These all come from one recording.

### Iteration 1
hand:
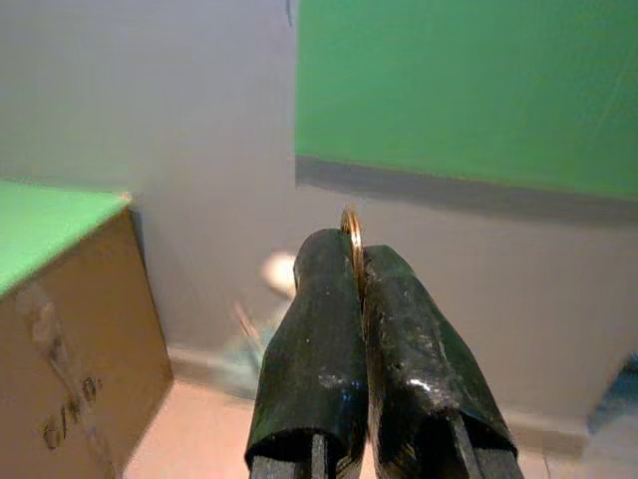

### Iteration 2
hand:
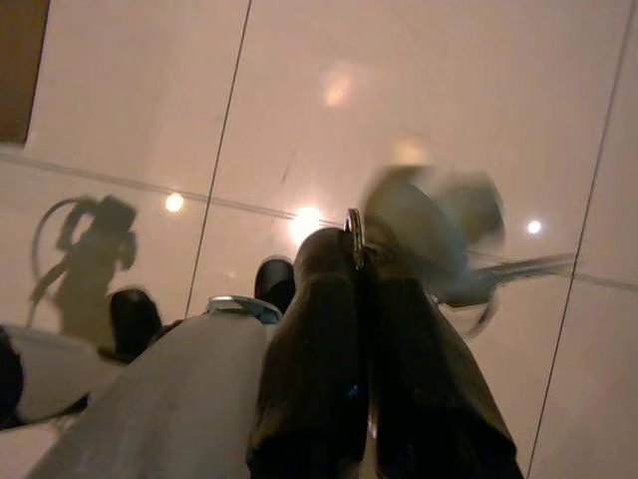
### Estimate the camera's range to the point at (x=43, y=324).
Somewhere near 0.631 m.

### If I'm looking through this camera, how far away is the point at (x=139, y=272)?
Its depth is about 0.619 m.

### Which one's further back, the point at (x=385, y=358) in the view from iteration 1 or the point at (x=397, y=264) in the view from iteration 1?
My answer is the point at (x=397, y=264) in the view from iteration 1.

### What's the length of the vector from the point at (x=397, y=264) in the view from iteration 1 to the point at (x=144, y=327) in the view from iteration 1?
I'd say 0.848 m.

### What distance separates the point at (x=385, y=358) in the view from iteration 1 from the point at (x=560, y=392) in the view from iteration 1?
Straight line: 0.955 m.

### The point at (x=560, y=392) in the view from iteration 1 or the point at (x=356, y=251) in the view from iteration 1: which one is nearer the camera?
The point at (x=356, y=251) in the view from iteration 1, it seems.

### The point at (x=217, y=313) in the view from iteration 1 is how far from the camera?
Approximately 0.854 m.

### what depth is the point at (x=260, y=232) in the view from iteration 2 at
Depth: 0.611 m.

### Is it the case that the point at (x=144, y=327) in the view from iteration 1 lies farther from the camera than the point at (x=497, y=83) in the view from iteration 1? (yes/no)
yes

